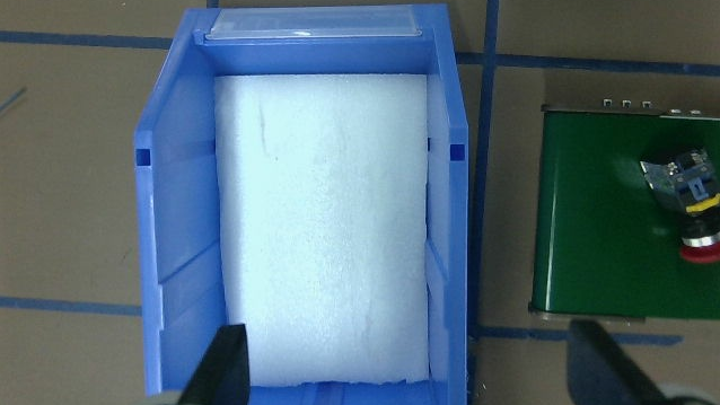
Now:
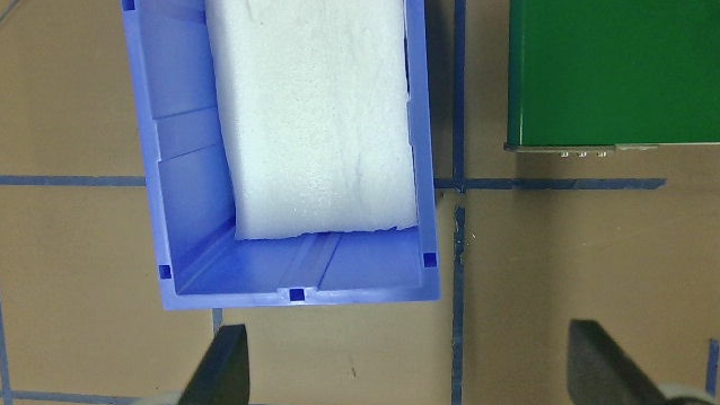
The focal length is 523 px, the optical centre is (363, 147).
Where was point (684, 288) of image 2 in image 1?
out of view
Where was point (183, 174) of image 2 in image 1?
[183, 333]
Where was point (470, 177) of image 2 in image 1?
[483, 324]
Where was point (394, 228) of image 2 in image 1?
[403, 381]
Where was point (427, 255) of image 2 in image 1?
out of view
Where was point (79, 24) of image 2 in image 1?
[72, 136]
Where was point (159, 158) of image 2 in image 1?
[161, 326]
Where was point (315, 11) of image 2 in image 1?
[334, 150]
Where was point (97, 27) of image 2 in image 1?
[92, 142]
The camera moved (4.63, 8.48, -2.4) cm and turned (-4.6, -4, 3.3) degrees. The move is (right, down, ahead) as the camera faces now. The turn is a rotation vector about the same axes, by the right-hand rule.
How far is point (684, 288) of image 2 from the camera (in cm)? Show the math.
In image 1: out of view, so can't triangulate
Depth ≈ 48.5 cm
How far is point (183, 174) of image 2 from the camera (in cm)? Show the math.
In image 1: (183, 333)
Lens distortion: small
Without the rotation = (183, 333) rotated by (4.6, 4, -3.3) degrees = (236, 292)
Parallax in y = 292 − 174 = 118 px
Pixels from centre = 292 − 147 = 145 px
Depth = (focal length × move down − pixels from centre × move ahead) / parallax = (523 × 8.48 − 145 × (-2.4)) / 118 = (4435.04 − (-348)) / 118 = 4783.04 / 118 = 40.5 cm
